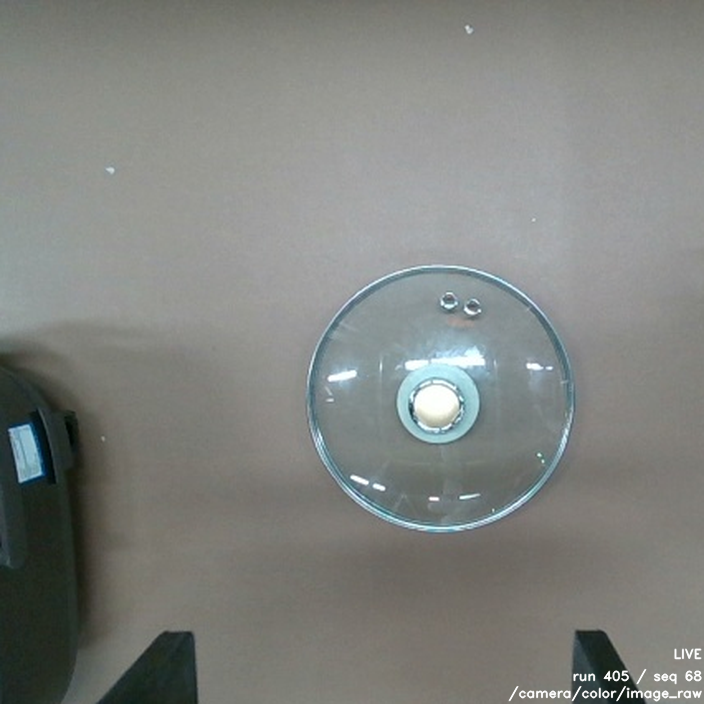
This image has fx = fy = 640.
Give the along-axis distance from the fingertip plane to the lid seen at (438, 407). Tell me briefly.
Around 358 millimeters to go.

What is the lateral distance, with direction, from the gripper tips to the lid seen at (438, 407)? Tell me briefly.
Roughly 19 millimeters right for the lid seen at (438, 407).

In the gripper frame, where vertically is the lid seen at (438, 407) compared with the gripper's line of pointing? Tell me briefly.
Moving 28 millimeters up aligns it.

